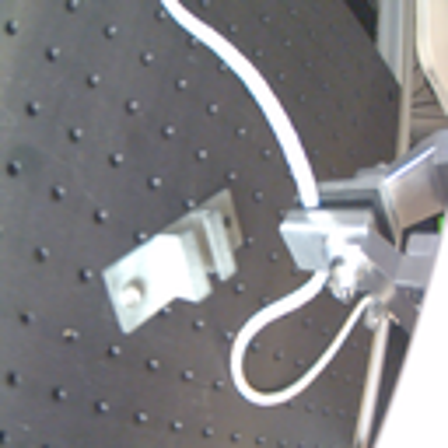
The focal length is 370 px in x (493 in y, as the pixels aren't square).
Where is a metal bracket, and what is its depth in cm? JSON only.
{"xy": [176, 260], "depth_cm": 19.3}
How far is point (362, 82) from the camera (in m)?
0.343
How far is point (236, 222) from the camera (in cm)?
23.9
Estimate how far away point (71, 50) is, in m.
0.179
